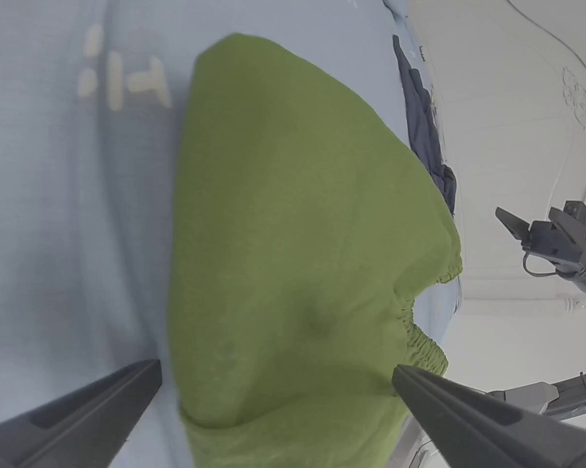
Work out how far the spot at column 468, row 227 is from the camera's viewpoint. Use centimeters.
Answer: 82.1
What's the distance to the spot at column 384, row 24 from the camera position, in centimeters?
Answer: 48.3
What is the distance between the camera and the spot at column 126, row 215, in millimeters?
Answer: 85
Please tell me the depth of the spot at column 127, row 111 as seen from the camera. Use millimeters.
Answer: 85
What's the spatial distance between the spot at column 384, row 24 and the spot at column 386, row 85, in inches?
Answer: 11.2
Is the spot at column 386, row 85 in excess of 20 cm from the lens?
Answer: yes
